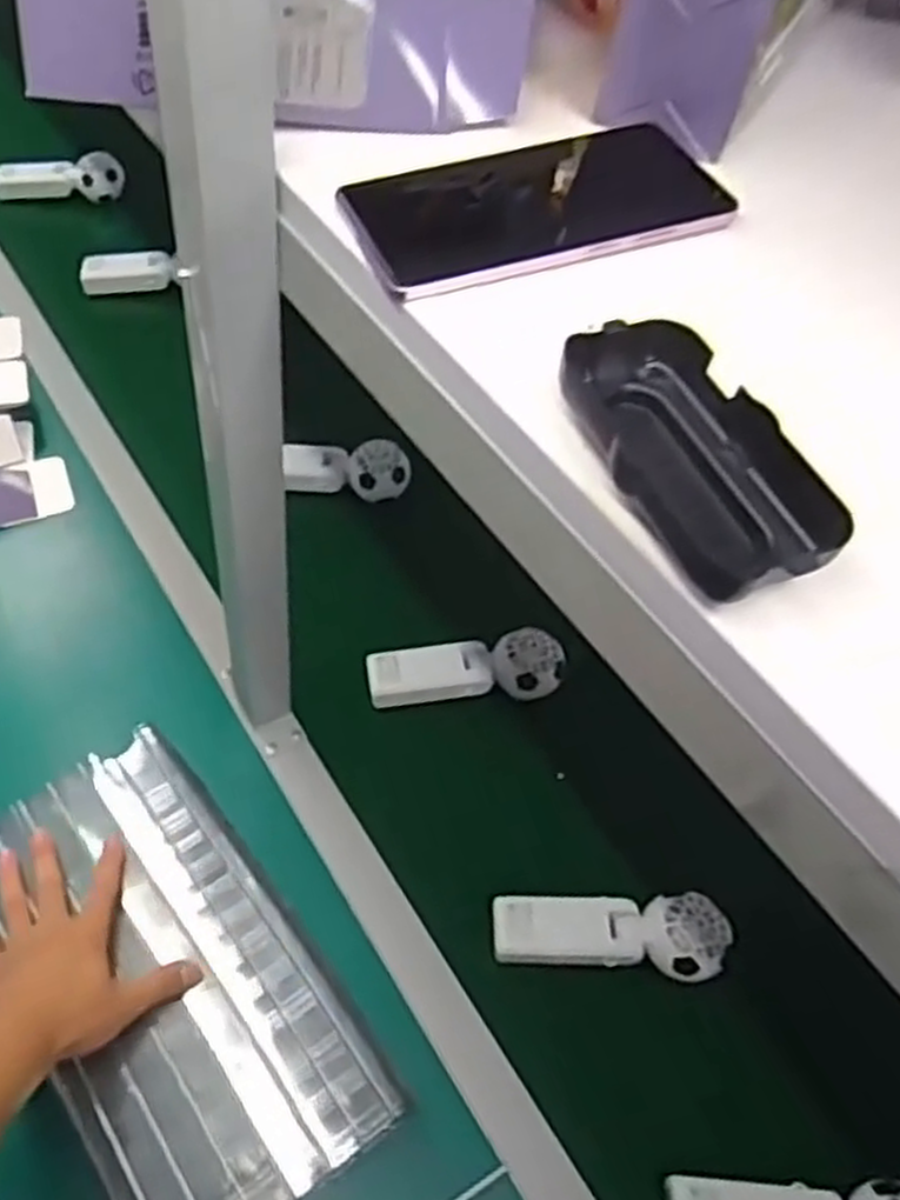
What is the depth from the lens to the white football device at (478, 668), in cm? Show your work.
Edge pixels: (366, 673), (566, 662)
Real span across the line of sight ≈ 18.1 cm
Span in the image = √((566 − 366)² + (673 − 662)²) = 200 px
Focal length ≈ 940 px
Depth = focal length × real span ÷ span in the image = 940 × 18.1 ÷ 200 = 85.1 cm
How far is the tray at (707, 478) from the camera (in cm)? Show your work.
Edge pixels: (597, 328), (796, 576)
Real span across the line of sight ≈ 10.9 cm
Span in the image = √((796 − 597)² + (576 − 328)²) = 318 px
Depth = focal length × real span ÷ span in the image = 940 × 10.9 ÷ 318 = 32.2 cm
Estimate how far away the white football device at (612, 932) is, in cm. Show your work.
Edge pixels: (493, 938), (733, 938)
Real span across the line of sight ≈ 18.4 cm
Span in the image = 733 − 493 = 240 px
Depth = focal length × real span ÷ span in the image = 940 × 18.4 ÷ 240 = 72.1 cm
